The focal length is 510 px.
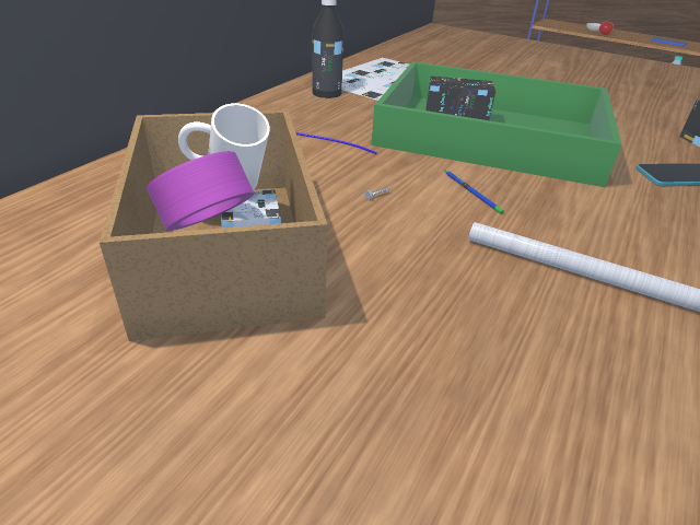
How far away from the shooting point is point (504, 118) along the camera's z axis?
1.055 metres

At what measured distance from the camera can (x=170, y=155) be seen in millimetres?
703

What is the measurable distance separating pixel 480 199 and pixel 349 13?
2.635 ft

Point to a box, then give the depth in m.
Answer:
[461, 96], 0.963 m

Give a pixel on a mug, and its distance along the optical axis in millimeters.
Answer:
[237,130], 651 millimeters

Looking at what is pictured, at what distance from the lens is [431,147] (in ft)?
2.907

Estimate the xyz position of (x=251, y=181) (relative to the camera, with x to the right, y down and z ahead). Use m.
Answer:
(-0.127, -0.105, 0.651)

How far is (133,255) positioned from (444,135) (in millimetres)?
585

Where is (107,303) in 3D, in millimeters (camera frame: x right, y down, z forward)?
(-263, 45, 551)

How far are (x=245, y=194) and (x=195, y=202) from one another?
0.190 ft

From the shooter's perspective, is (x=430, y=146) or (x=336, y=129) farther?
(x=336, y=129)

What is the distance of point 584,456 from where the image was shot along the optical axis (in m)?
0.428

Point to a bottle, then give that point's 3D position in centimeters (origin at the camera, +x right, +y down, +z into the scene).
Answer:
(327, 53), at (-4.7, -43.6, 105.6)

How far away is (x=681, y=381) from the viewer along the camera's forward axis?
500 mm

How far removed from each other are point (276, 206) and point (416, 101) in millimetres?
610

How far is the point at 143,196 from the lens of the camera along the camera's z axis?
0.620 m

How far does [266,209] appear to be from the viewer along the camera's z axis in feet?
2.046

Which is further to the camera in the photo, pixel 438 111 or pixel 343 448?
pixel 438 111

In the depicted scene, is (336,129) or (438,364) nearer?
(438,364)

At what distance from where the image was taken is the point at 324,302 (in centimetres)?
53.5
